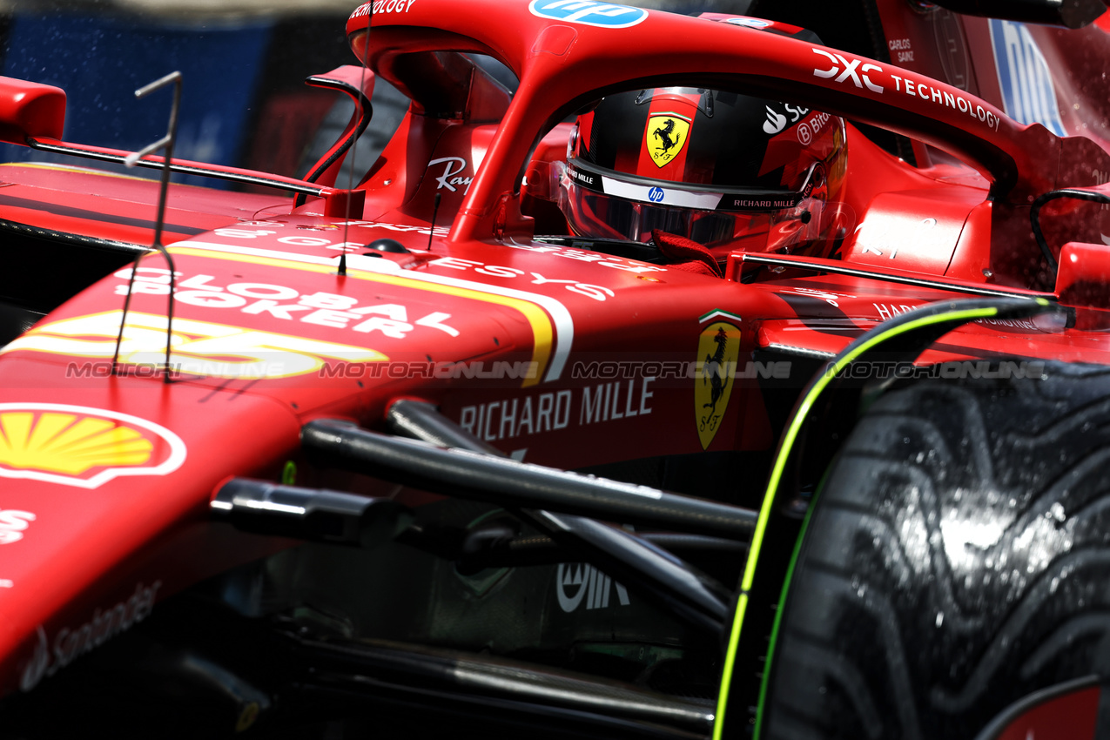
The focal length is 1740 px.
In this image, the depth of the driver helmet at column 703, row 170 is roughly six feet.
